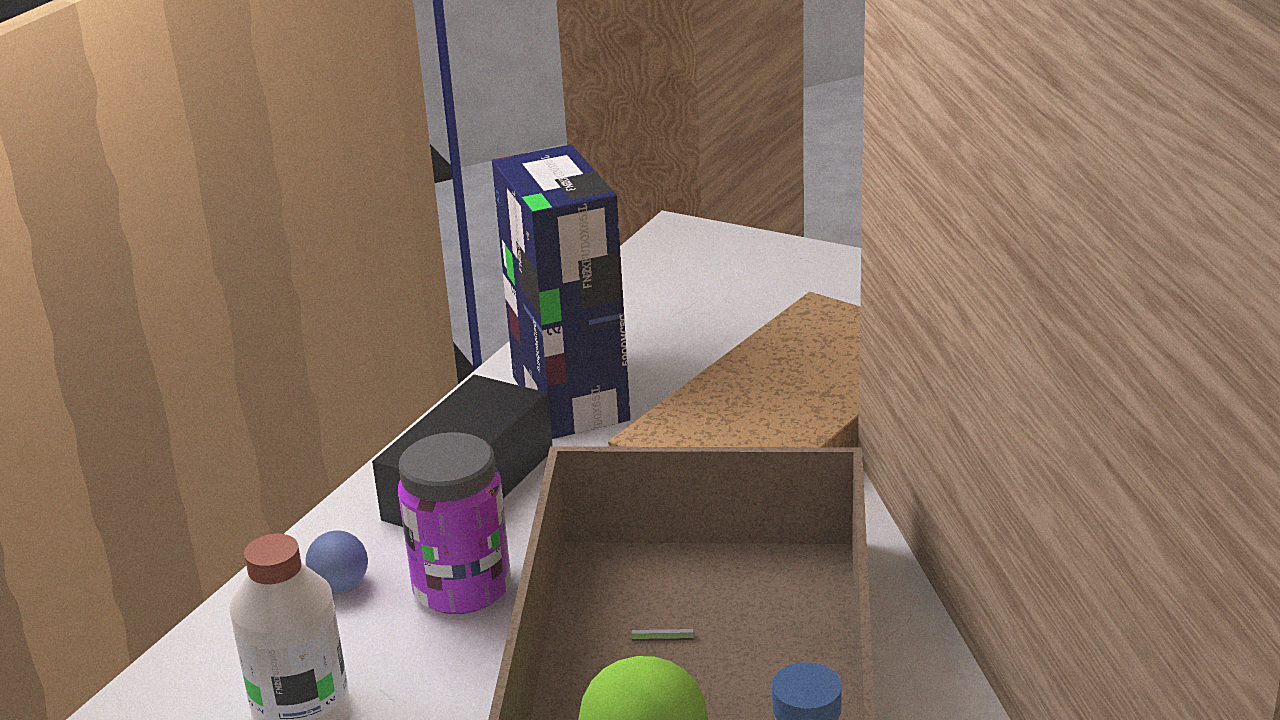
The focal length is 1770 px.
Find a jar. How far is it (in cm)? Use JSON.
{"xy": [454, 523], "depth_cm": 107.9}
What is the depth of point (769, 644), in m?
1.08
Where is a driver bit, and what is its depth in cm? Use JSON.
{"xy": [662, 635], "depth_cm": 108.1}
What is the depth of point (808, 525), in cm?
115.4
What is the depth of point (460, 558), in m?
1.09
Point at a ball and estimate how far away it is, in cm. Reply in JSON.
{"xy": [338, 559], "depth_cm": 112.3}
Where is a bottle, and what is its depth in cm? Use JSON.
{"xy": [288, 636], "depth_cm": 98.6}
